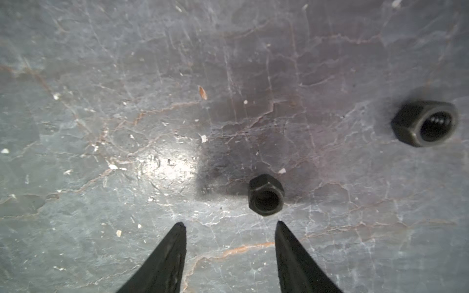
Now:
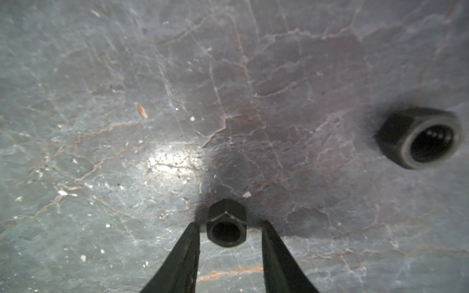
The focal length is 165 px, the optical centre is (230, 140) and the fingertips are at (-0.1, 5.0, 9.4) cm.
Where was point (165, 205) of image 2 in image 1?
[209, 179]
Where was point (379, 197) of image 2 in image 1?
[390, 175]
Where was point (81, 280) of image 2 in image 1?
[111, 257]
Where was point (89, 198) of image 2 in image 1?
[138, 172]
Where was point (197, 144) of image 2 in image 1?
[246, 124]
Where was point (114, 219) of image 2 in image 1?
[158, 193]
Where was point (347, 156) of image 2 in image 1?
[368, 139]
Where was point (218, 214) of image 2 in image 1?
[261, 185]
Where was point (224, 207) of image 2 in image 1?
[266, 179]
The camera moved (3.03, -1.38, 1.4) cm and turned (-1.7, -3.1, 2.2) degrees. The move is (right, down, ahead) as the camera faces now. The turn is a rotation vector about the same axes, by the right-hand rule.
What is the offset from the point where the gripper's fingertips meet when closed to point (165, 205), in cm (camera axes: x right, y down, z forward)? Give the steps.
Match in image 1: (209, 179)
Lens distortion: small
With the camera's turn undone = (209, 179) rotated by (1.7, 3.1, -2.2) degrees = (220, 174)
Shift in x = 220 − 165 = 55 px
Pixels from centre = 220 − 230 = -10 px
Depth = (focal length × move right − pixels from centre × move ahead) / shift = (165 × 3.03 − (-10) × 1.4) / 55 = (499.95 − (-14)) / 55 = 513.95 / 55 = 9.3 cm
Right of the camera ≈ -3.7 cm
Down from the camera ≈ 3.5 cm
Offset = (right, down, depth) − fingertips = (-3.7, 3.5, 9.3) − (-0.1, 5.0, 9.4) = (-3.6, -1.5, -0.1) cm
Between the fingers? maybe
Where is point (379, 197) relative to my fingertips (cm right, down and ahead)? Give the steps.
Match in image 1: (390, 175)
Lens distortion: small
With the camera's turn undone = (390, 175) rotated by (1.7, 3.1, -2.2) degrees = (409, 165)
Shift in y = 165 − 197 = -32 px
Pixels from centre = 165 − 140 = 25 px
Depth = (focal length × move down − pixels from centre × move ahead) / shift = (165 × (-1.38) − 25 × 1.4) / (-32) = (-227.7 − 35) / (-32) = -262.7 / (-32) = 8.2 cm
Right of the camera ≈ 7.5 cm
Down from the camera ≈ 2.7 cm
Offset = (right, down, depth) − fingertips = (7.5, 2.7, 8.2) − (-0.1, 5.0, 9.4) = (7.6, -2.3, -1.2) cm
Between the fingers? no
